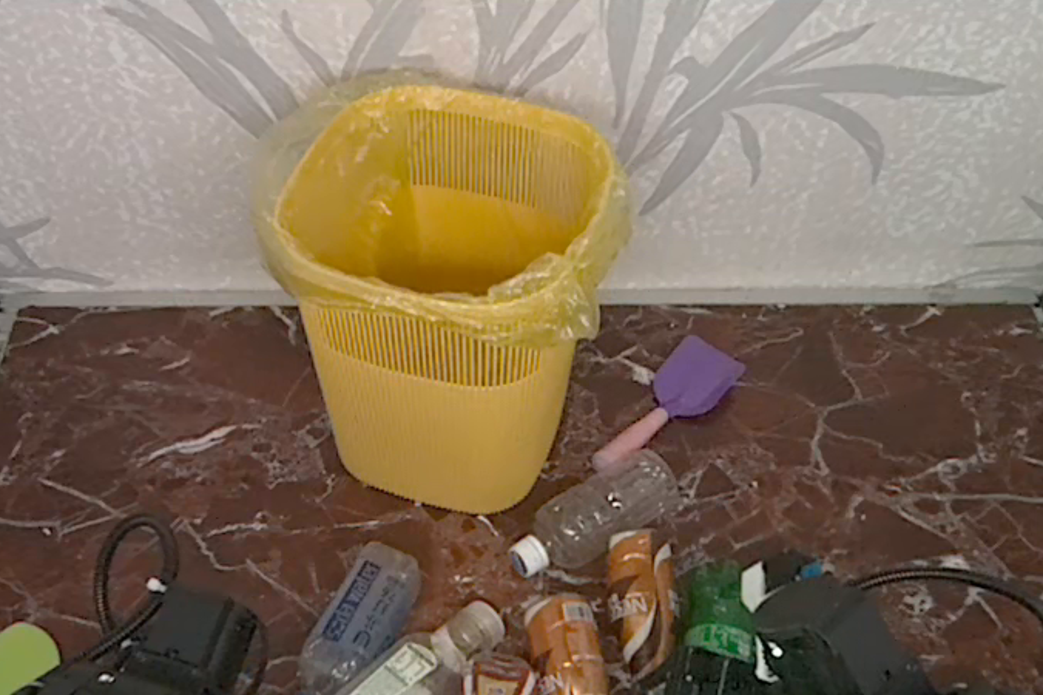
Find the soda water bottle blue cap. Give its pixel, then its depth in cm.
(375, 603), 94.1 cm
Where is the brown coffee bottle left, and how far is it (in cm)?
(568, 654), 91.2 cm
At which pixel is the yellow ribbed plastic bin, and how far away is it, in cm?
(442, 246), 110.3 cm
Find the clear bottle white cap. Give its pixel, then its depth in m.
(579, 527), 0.988 m
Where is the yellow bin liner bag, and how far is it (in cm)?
(432, 198), 105.5 cm
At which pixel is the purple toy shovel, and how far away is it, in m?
(696, 376), 1.166 m
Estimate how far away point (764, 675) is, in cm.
74.3
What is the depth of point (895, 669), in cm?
63.0
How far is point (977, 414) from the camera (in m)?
1.146
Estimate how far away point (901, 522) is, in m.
1.067
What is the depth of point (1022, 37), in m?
1.055
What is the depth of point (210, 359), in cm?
120.3
